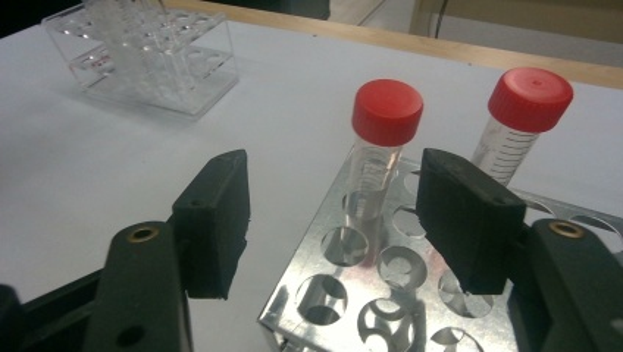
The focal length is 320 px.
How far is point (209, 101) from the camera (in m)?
0.321
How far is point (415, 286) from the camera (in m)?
0.117
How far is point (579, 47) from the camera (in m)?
1.753
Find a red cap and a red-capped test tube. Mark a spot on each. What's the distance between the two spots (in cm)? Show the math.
Red cap: at (388, 107), depth: about 9.4 cm
Red-capped test tube: at (531, 99), depth: about 9.5 cm
Offset across the image: about 4.3 cm
Depth offset = 9.5 - 9.4 = 0.1 cm
Straight-line distance = sqrt(offset across the image^2 + depth offset^2) = sqrt(4.3^2 + 0.1^2) = 4.3 cm
